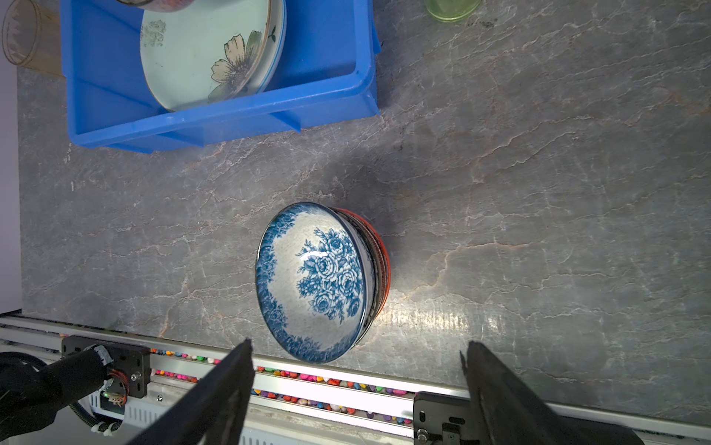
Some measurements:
Given the gripper's current pointing direction, how far ahead of the fingertips is the pale green flower plate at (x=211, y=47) in meters? Digits only.
Answer:
0.301
In the tool frame, what's the up-or-down component of the offset to the blue plastic bin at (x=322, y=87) from the tool axis in meters?
Answer:
0.083 up
How far should I advance the hand so its fingertips are level with the blue plastic bin in meters? Digits only.
Answer:
0.159
left or right of the jaws: the blue plastic bin
Answer:
left
how much do i slide the jaws over and up or down so they're lined up on the pale green flower plate
Answer in meters.
Answer:
0.179 to the left, 0.121 up
